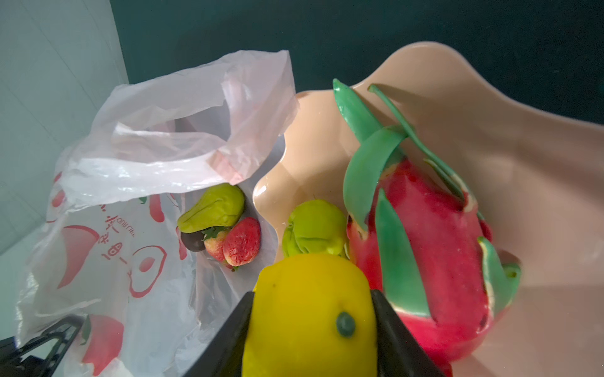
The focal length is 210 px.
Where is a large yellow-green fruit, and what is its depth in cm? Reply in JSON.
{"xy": [311, 291], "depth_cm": 8.1}
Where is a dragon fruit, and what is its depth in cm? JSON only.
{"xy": [424, 253], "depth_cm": 11.1}
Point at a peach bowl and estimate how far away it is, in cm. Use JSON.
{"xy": [527, 156], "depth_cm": 11.5}
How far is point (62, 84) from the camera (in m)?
0.45
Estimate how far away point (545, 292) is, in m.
0.13
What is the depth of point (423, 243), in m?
0.11
